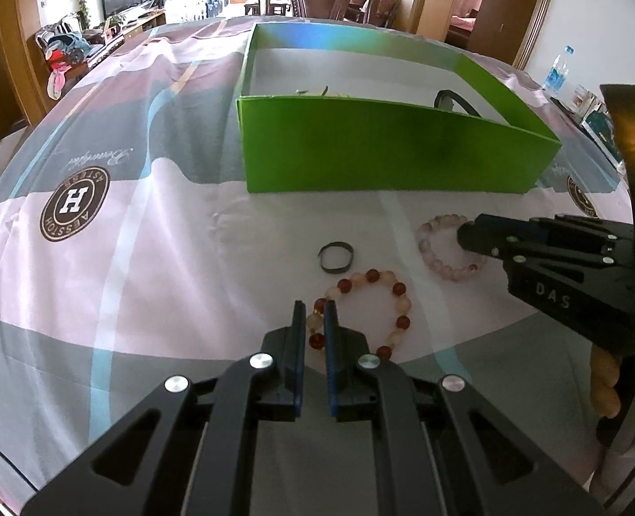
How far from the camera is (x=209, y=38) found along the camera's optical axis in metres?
0.367

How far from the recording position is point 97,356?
110 millimetres

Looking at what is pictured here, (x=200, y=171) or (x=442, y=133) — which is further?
(x=200, y=171)

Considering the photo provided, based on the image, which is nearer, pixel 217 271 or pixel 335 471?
pixel 335 471

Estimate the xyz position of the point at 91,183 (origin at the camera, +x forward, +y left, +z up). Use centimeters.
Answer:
(16.8, 19.3, 5.9)

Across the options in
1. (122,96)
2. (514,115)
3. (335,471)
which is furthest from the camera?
(122,96)

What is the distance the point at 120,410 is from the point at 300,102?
18.6 centimetres

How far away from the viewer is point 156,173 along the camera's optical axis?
0.509 ft

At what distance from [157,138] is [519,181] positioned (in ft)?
1.050

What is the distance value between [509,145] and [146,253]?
26.7cm

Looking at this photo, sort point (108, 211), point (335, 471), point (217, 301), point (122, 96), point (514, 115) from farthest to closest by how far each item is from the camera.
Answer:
point (122, 96)
point (514, 115)
point (108, 211)
point (217, 301)
point (335, 471)

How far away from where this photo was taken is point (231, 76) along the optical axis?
26.8 centimetres

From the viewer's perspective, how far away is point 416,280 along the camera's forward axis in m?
0.158

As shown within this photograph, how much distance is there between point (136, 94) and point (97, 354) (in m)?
0.317

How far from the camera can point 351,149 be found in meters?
0.154

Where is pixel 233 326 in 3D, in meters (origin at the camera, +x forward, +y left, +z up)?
(0.132, 0.042, -0.035)

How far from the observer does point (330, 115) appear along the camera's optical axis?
131 mm

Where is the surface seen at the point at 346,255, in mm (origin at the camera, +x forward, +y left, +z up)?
(161, -17, 2)

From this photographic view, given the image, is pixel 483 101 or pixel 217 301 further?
pixel 483 101

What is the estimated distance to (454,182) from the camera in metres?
0.192

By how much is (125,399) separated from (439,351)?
17.1cm

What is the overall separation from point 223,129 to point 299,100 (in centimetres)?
12.3

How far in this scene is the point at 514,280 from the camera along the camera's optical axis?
0.323 feet
